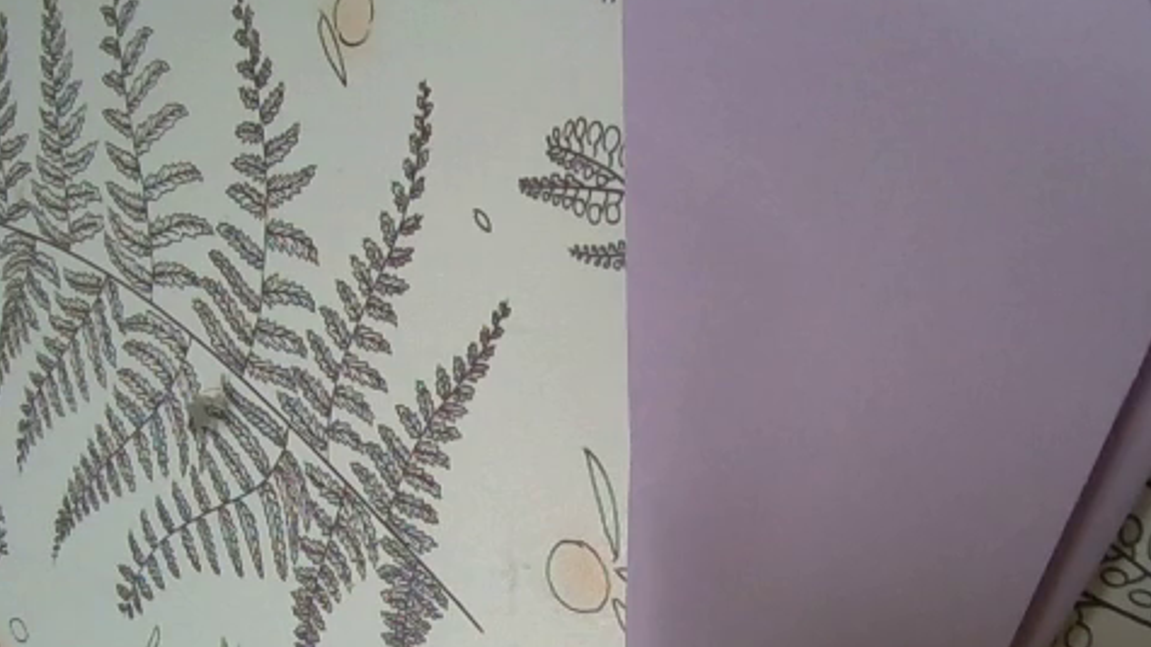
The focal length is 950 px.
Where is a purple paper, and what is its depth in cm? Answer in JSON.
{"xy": [926, 180], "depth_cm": 7.6}
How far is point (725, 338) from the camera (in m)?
0.09
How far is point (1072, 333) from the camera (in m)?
0.07
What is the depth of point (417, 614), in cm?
11.6
